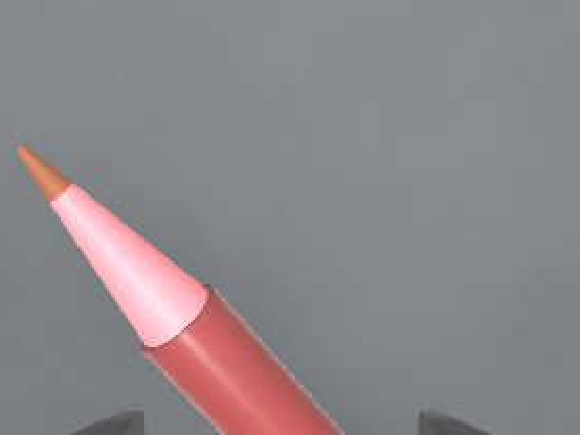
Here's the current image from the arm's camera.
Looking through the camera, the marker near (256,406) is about 101 mm away.
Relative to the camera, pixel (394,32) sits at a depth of 97 mm.
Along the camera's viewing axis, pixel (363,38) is 97 mm out.
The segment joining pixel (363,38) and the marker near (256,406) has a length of 47 mm.
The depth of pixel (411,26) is 97 mm.
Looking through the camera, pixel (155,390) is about 114 mm away.
